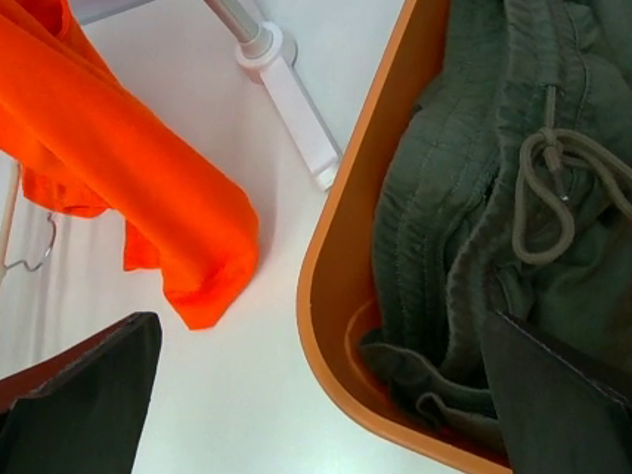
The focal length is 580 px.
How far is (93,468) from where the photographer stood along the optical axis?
0.109 metres

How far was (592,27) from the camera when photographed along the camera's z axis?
0.317 m

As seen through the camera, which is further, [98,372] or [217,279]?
[217,279]

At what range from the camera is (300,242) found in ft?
1.683

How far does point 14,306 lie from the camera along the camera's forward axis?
2.050ft

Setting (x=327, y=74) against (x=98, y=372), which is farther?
(x=327, y=74)

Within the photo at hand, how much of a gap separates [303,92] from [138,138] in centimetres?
21.3

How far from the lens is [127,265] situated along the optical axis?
57.4cm

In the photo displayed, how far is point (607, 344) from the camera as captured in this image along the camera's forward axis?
0.319m

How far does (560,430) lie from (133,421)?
9.1cm

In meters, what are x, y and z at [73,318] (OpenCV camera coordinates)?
(-0.246, 0.082, 0.585)

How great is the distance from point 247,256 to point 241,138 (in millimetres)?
142

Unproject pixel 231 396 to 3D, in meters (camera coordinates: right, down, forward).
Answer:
(-0.071, 0.134, 0.485)

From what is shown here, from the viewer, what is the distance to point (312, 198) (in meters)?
0.524

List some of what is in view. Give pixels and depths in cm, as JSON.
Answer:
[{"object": "dark green garment", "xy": [510, 155], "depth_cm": 28.3}]

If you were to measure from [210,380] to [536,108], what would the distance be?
0.346m

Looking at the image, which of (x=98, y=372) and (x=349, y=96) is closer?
(x=98, y=372)

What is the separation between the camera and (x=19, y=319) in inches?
24.15
